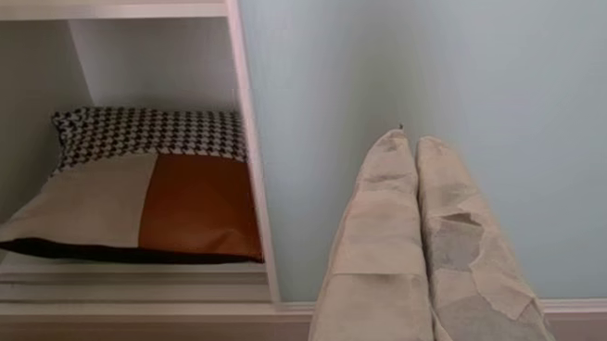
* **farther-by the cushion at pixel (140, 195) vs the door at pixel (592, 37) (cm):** 33.3
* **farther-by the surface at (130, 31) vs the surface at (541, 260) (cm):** 44.4
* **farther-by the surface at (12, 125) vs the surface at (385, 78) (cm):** 39.2
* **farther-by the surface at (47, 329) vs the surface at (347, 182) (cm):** 20.1
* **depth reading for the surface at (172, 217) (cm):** 96.2
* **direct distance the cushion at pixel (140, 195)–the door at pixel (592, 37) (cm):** 69.7
